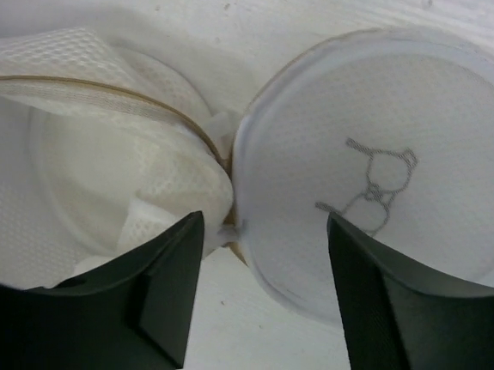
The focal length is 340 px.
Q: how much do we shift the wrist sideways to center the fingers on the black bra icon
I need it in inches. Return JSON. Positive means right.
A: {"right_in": 2.4}
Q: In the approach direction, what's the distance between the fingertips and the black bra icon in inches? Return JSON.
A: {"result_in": 1.1}
